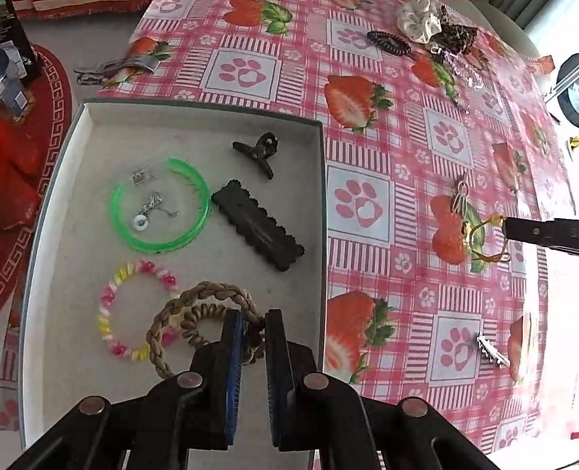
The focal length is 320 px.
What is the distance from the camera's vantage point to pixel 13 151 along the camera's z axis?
0.313 meters

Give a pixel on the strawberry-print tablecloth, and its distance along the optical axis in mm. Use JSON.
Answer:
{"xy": [380, 134], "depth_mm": 312}

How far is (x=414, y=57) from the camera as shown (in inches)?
15.03

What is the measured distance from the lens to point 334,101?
31.2 cm

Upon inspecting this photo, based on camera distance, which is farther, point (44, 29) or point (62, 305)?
point (44, 29)

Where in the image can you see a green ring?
(159, 206)

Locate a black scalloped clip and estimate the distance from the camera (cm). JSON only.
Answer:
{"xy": [257, 226], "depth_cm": 24.2}

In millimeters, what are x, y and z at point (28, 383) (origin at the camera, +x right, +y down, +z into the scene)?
(-181, 107, 148)

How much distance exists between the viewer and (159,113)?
23.6 centimetres

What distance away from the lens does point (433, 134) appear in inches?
13.29

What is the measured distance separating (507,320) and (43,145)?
727 millimetres

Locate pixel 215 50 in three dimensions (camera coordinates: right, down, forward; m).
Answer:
(-0.076, -0.204, 0.298)

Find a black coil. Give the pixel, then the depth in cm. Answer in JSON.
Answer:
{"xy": [387, 42], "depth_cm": 36.1}

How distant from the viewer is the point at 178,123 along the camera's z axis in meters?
0.248

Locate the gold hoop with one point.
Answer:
(490,254)

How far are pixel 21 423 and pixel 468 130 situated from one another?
0.557 metres

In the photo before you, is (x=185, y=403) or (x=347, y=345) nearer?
(x=185, y=403)

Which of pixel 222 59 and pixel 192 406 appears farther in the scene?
pixel 222 59

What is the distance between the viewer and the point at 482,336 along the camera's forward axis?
279 millimetres

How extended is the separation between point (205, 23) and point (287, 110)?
0.164 metres

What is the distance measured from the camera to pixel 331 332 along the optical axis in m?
0.243

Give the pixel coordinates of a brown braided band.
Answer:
[173, 308]
